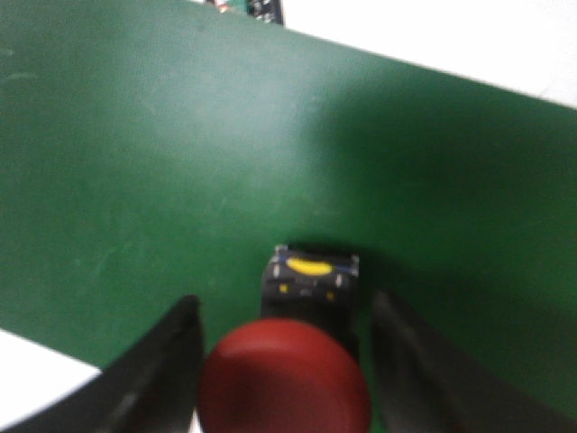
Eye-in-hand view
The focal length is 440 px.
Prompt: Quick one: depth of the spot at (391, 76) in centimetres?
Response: ~14.8cm

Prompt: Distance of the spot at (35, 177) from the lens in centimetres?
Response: ~17.6cm

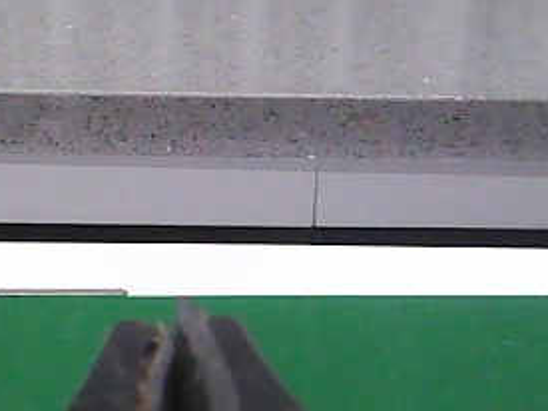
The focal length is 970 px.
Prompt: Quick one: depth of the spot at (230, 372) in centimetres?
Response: ~10.5cm

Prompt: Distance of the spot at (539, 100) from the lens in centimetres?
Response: ~57.7cm

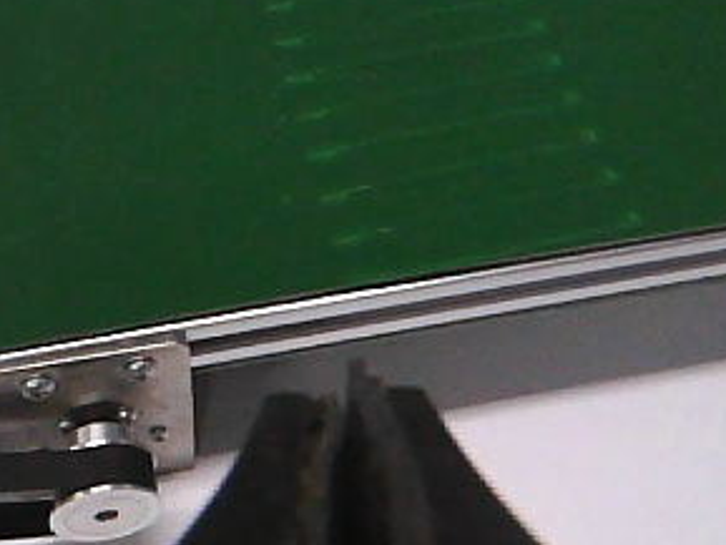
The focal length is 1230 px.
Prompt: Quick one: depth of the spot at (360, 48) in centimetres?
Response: ~35.6cm

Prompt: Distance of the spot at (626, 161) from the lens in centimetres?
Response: ~33.7cm

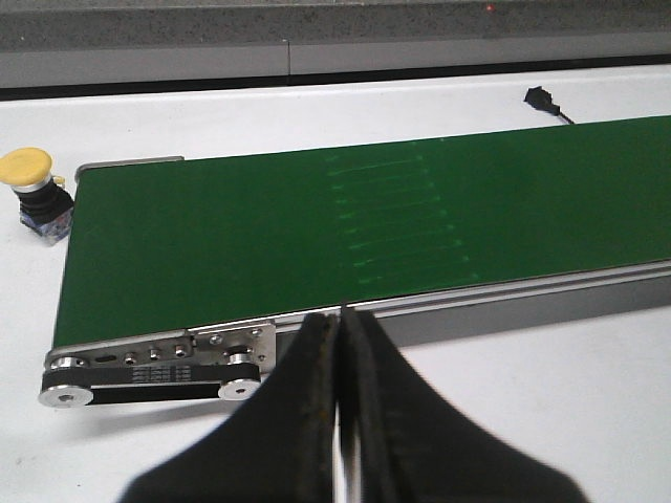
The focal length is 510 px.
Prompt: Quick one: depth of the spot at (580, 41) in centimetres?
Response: ~61.8cm

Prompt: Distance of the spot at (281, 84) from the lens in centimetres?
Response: ~58.9cm

